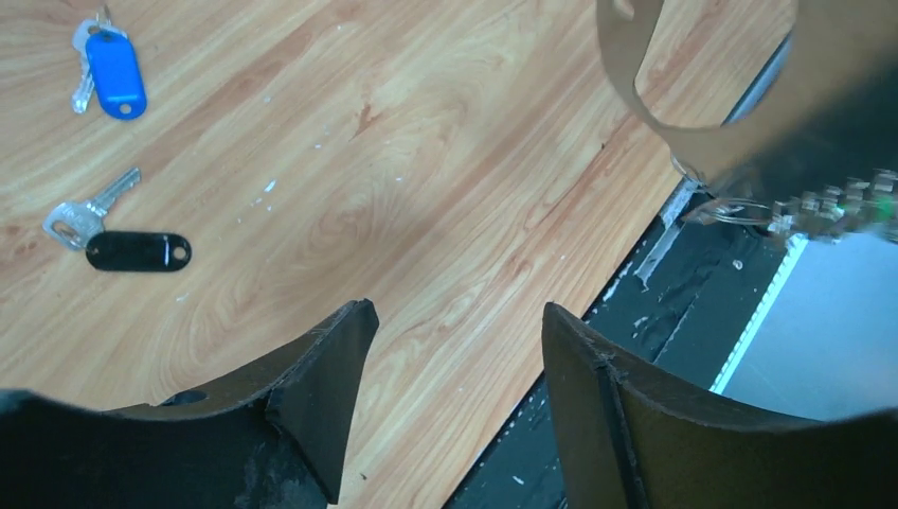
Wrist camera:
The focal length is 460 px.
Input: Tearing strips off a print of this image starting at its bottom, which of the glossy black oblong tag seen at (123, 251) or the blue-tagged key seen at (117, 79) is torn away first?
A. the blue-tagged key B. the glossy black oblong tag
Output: B
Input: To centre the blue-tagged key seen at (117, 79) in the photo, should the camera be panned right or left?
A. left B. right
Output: A
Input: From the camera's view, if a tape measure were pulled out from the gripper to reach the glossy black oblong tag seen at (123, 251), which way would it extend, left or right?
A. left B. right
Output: A
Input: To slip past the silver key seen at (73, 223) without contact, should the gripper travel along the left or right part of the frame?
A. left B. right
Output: B
